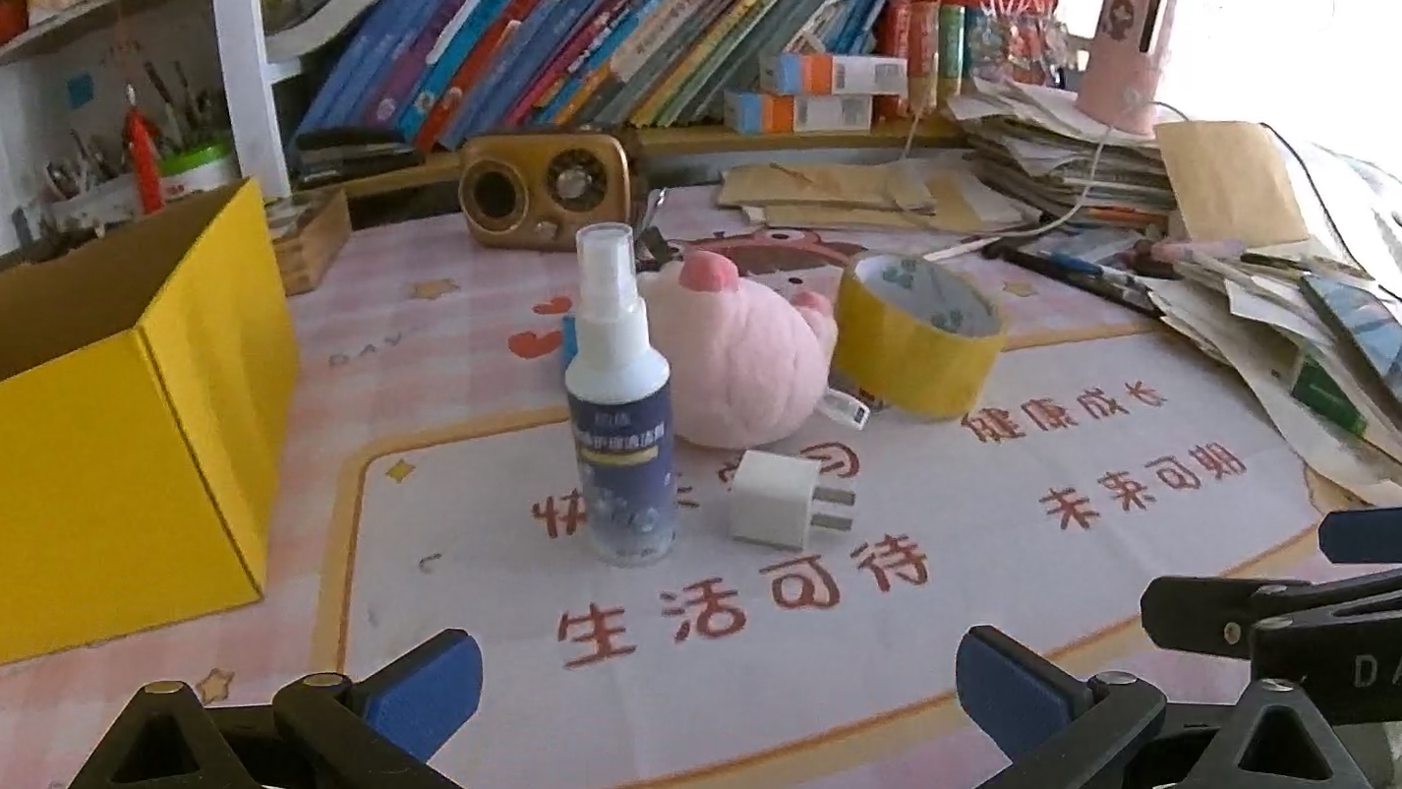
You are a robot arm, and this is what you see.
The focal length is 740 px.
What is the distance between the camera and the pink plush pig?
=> 11 inches
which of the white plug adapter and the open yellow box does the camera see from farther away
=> the white plug adapter
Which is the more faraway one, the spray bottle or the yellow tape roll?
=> the yellow tape roll
